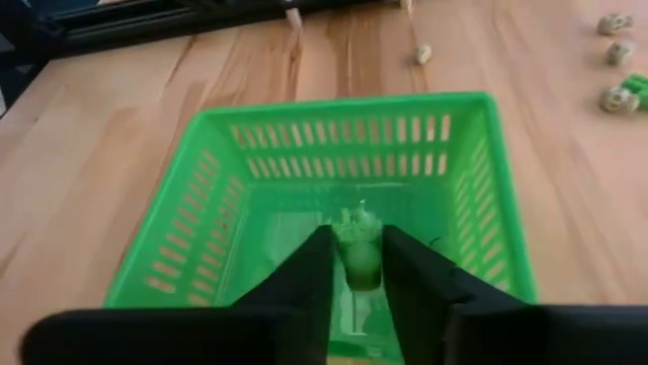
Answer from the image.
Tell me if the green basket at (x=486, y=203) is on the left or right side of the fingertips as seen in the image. right
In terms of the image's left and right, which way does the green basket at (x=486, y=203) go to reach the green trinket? left
